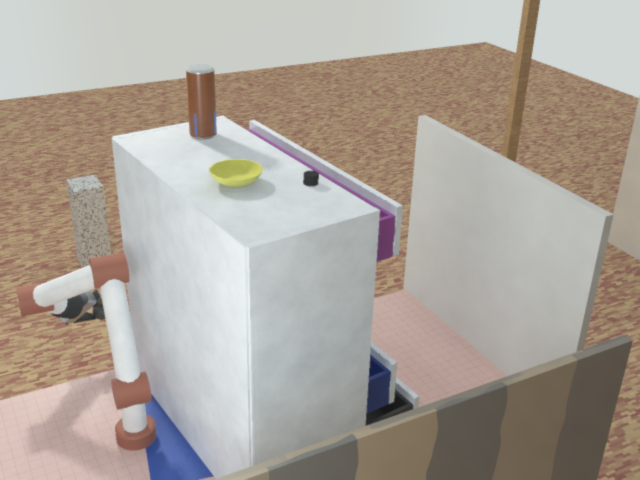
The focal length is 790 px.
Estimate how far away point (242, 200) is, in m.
1.27
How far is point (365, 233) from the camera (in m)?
1.26
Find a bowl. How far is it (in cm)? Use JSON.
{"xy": [235, 172], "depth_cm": 135.9}
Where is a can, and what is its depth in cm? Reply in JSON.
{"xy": [201, 101], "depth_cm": 146.9}
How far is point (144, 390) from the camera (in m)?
1.51
